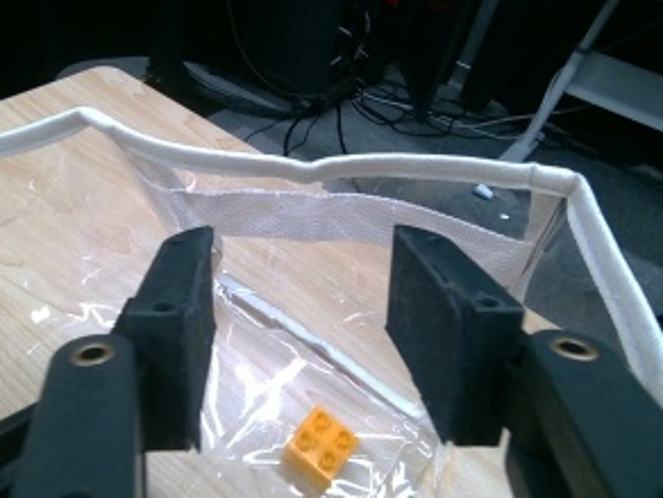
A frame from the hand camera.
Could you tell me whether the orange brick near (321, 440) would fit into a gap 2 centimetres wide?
No.
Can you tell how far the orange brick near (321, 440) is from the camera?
28.3 centimetres.
